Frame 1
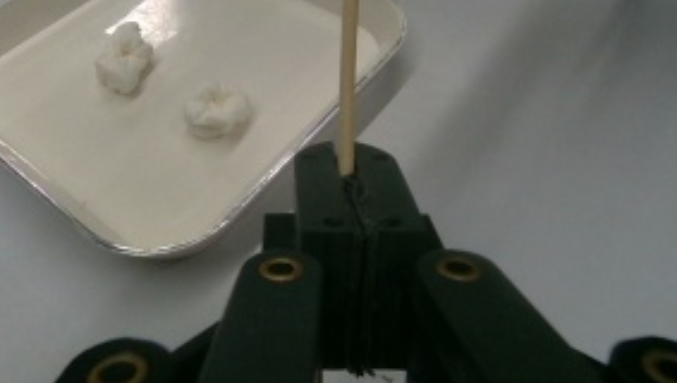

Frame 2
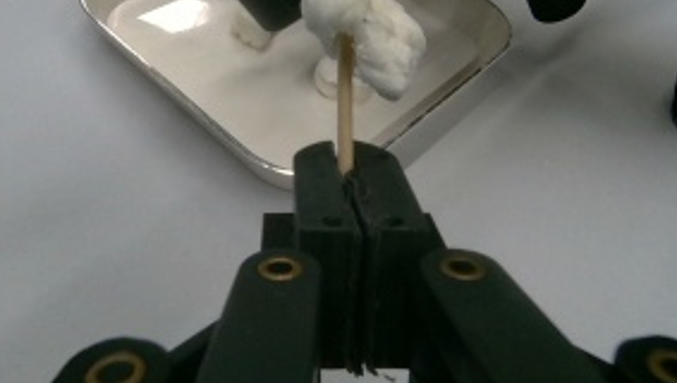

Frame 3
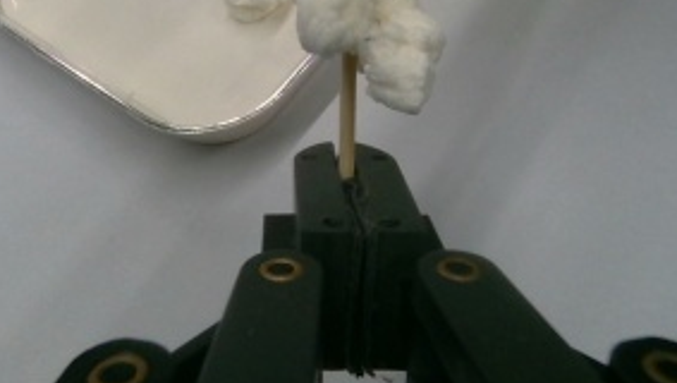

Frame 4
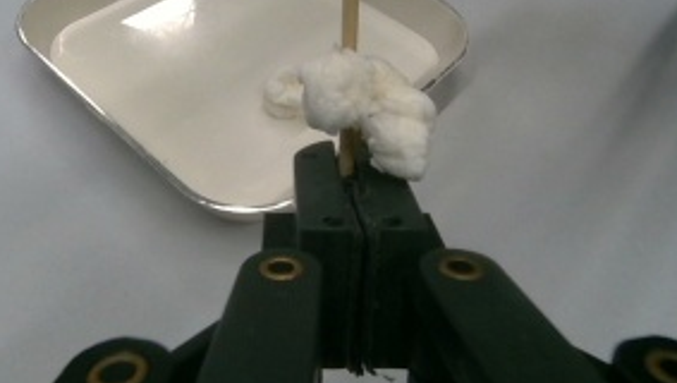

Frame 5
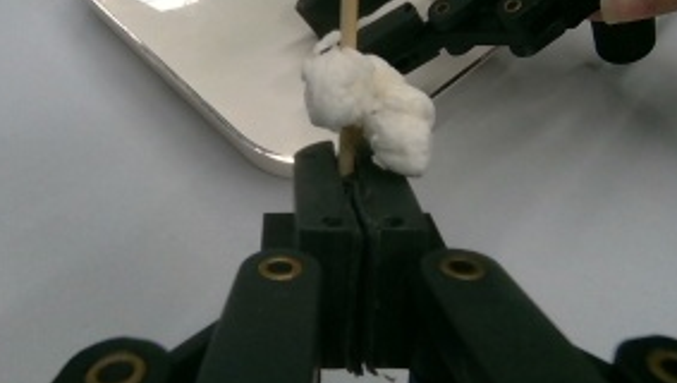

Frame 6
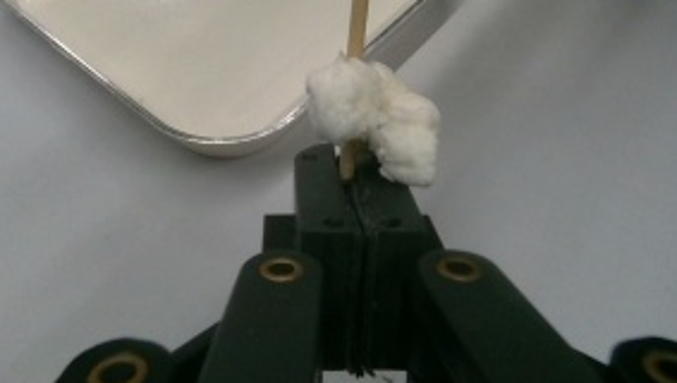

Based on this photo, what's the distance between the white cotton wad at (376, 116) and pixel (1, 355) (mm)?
116 mm
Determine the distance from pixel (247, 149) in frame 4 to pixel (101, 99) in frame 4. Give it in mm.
64 mm
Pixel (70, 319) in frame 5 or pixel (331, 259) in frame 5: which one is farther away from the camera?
pixel (70, 319) in frame 5
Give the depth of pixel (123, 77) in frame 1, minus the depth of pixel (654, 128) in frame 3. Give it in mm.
32 mm
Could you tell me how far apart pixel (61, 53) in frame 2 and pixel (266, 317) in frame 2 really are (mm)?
192 mm
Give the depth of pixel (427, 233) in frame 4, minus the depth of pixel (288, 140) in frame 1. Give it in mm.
-110 mm
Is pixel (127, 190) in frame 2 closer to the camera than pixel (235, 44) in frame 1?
yes
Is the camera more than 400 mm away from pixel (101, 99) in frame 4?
no
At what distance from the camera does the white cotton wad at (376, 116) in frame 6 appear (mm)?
91 mm
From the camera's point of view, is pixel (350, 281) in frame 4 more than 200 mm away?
no
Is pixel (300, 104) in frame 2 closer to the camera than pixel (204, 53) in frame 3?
no
